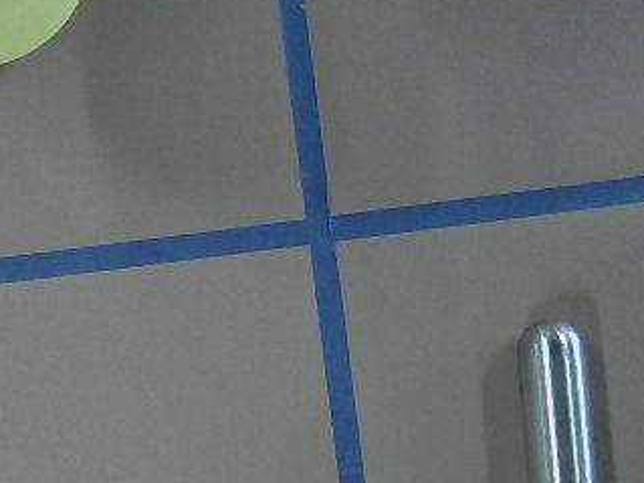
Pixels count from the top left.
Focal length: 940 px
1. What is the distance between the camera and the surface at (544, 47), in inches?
roughly 14.4 inches
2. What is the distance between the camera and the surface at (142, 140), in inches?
roughly 14.0 inches
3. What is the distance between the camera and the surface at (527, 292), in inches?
roughly 14.2 inches
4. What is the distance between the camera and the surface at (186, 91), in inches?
roughly 14.0 inches
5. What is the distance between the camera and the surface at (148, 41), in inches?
roughly 14.0 inches
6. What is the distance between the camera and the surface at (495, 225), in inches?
roughly 14.2 inches
